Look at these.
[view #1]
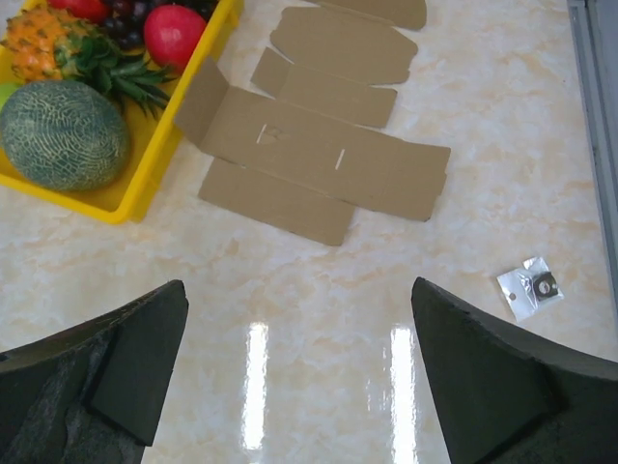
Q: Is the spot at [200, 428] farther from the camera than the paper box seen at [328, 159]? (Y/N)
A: N.
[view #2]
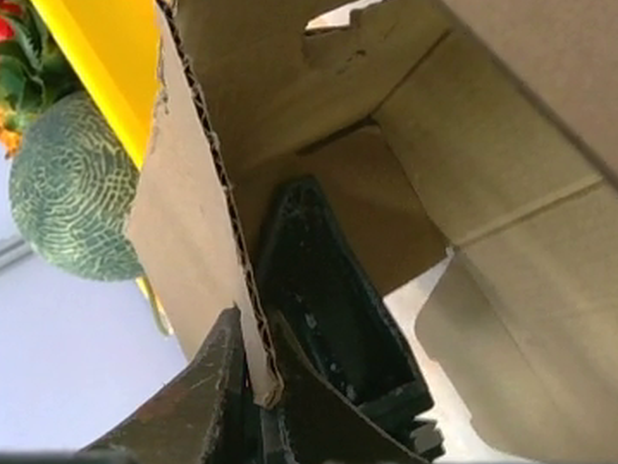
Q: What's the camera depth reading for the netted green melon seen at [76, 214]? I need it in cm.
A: 36.9 centimeters.
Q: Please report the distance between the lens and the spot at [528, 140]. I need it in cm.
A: 19.3 centimeters.
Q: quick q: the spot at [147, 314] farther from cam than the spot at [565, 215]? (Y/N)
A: Y.
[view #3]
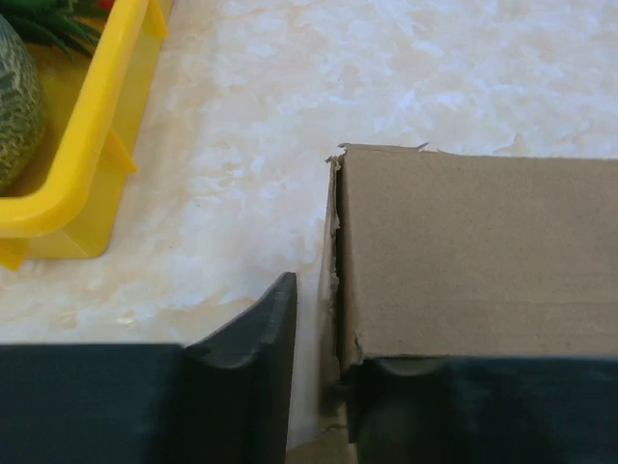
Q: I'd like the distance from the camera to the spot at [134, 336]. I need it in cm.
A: 17.7 centimeters.
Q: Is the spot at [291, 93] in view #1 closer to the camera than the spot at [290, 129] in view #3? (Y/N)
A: N.
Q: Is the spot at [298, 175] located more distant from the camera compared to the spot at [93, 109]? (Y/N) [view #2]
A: N.
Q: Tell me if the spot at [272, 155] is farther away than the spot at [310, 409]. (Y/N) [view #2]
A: Y.
